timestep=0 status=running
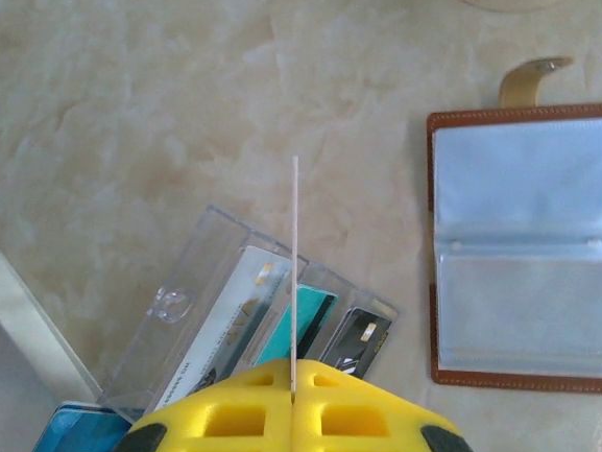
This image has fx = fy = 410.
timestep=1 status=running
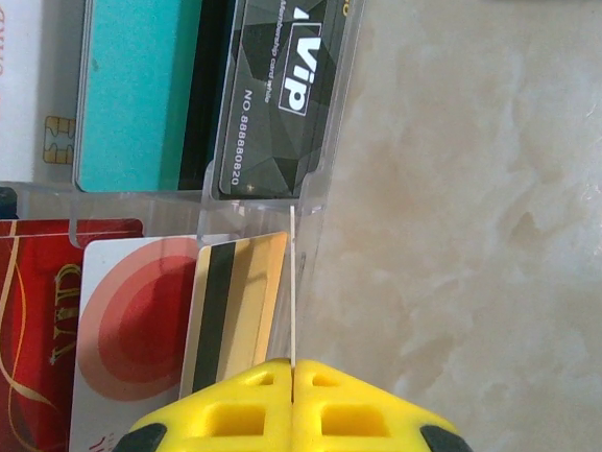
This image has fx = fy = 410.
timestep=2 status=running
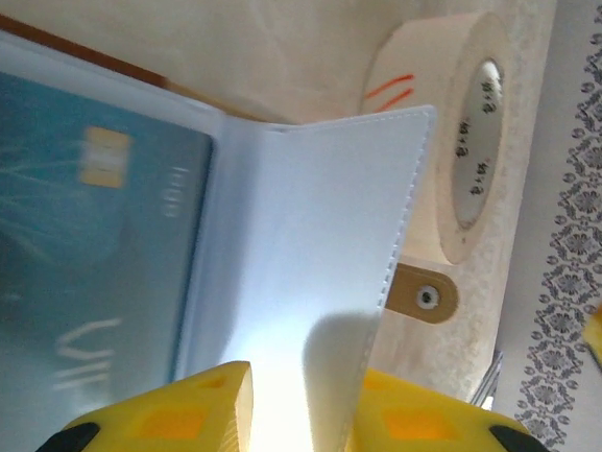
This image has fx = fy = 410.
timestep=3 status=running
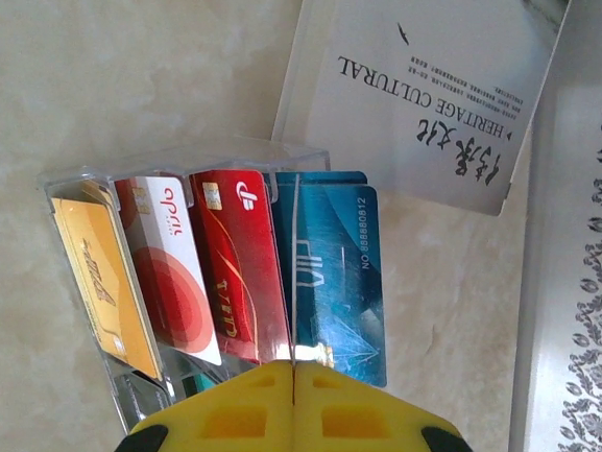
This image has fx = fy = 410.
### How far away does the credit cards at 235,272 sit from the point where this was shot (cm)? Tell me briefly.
Somewhere near 16.6 centimeters.

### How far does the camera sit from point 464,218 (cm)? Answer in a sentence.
The depth is 33.8 centimeters.

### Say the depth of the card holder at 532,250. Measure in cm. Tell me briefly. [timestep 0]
About 23.0 centimeters from the camera.

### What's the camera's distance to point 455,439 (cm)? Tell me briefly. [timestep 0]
Approximately 6.0 centimeters.

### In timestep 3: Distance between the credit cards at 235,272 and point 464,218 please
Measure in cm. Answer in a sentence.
My estimate is 23.6 centimeters.

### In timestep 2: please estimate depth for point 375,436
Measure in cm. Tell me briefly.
6.1 centimeters from the camera.

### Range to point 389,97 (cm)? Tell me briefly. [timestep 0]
Roughly 26.8 centimeters.

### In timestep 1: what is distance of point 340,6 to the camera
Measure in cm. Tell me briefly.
Maybe 13.7 centimeters.

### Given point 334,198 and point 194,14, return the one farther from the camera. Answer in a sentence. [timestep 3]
It's point 194,14.

